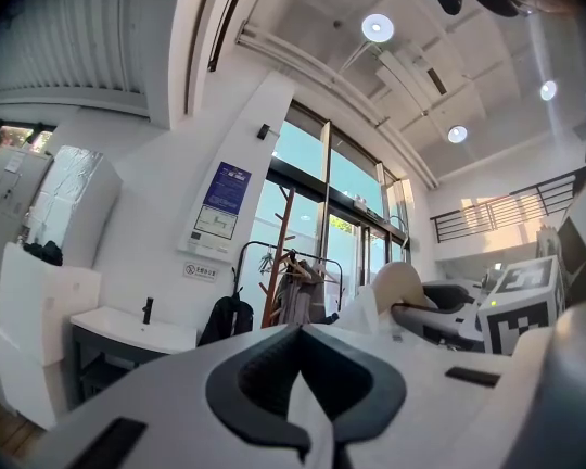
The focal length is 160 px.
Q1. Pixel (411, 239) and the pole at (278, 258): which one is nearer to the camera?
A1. pole at (278, 258)

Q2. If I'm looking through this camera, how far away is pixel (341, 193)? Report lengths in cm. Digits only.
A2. 251.0

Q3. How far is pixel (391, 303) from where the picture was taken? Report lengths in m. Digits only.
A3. 0.162

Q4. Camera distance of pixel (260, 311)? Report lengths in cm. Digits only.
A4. 153.0

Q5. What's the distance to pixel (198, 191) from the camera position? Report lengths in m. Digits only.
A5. 1.220

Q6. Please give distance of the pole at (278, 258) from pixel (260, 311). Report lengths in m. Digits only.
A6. 1.031

